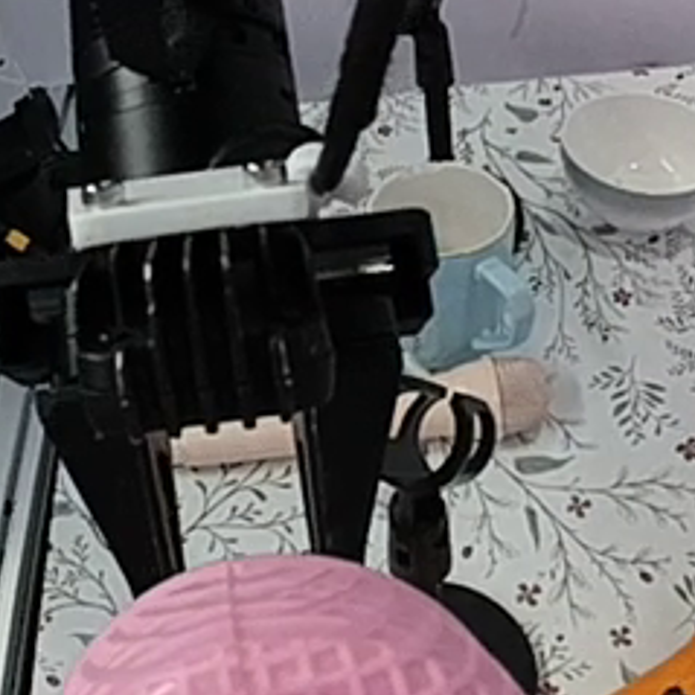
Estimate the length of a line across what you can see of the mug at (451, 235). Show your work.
Actual size ≈ 11.2 cm
Edges: (432, 168), (486, 352)
Size in the image = sqrt((486 - 432)^2 + (352 - 168)^2) = 192 px
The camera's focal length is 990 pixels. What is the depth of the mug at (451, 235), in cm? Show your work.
Distance = focal length * actual size / size in the image = 990 * 11.2 / 192 = 57.8 cm
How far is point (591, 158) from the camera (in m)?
0.679
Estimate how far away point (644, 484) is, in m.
0.530
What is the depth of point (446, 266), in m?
0.526
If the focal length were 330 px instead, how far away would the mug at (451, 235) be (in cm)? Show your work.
Distance = focal length * actual size / size in the image = 330 * 11.2 / 192 = 19.2 cm
